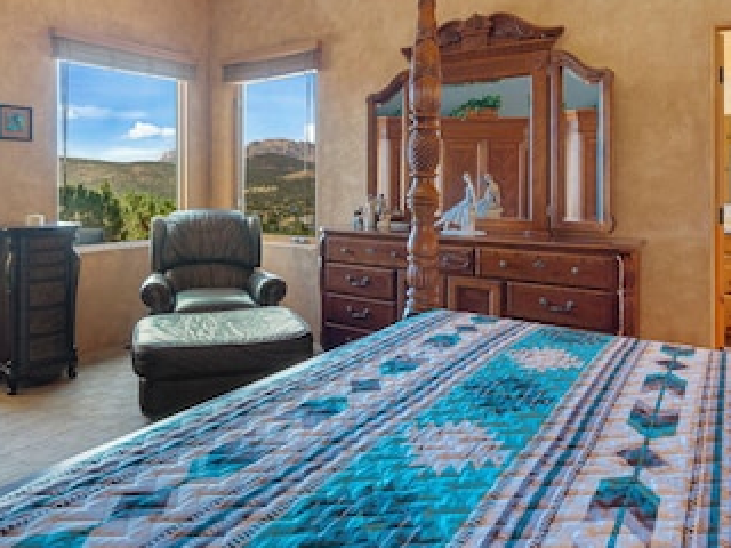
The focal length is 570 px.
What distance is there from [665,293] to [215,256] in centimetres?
277

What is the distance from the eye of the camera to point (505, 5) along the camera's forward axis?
360cm

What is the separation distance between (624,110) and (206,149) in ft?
10.7

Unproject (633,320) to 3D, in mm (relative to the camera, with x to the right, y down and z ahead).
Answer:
(1347, 203, 3255)

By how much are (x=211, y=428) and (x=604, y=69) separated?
313cm

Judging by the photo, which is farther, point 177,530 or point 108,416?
point 108,416

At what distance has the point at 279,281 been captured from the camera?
12.2ft

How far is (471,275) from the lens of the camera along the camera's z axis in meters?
3.51

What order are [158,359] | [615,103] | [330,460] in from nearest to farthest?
[330,460] < [158,359] < [615,103]

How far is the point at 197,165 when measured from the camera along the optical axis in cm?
481

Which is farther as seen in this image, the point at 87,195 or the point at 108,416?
the point at 87,195

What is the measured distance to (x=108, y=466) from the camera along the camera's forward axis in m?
1.03

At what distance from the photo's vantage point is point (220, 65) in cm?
467

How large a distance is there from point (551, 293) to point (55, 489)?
281 cm

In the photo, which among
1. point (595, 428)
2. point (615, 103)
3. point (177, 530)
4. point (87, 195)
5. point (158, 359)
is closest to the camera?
point (177, 530)

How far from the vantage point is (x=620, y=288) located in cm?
317

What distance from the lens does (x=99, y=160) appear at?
4112 millimetres

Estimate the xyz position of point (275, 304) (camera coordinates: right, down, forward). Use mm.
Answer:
(-618, 179, 3726)

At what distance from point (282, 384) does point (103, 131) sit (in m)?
3.47

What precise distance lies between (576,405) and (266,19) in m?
4.02

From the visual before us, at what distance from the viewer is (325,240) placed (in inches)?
156

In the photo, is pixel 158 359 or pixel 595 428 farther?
pixel 158 359

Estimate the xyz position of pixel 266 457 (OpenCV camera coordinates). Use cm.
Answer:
(-20, 33, 111)
